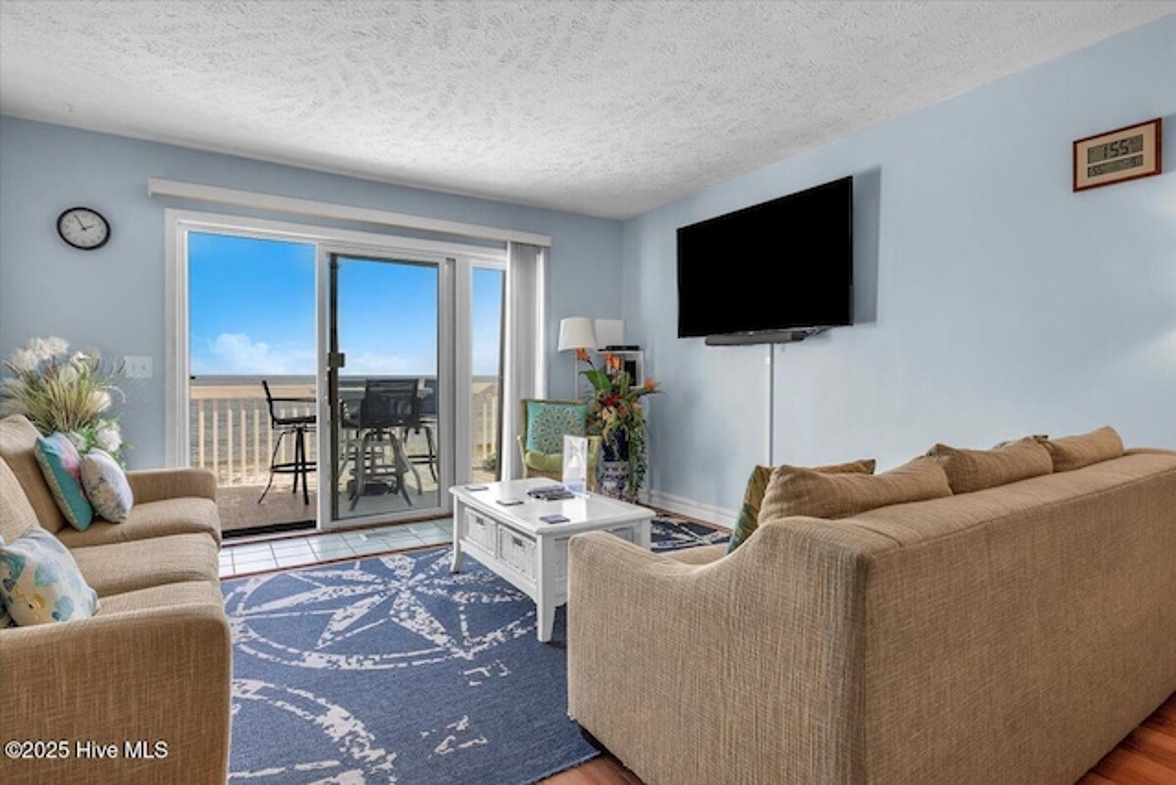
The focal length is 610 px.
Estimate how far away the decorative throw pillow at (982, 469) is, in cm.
151.7
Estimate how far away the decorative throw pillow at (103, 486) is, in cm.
238.9
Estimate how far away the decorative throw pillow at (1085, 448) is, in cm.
184.6
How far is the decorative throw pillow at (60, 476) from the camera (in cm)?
229.3
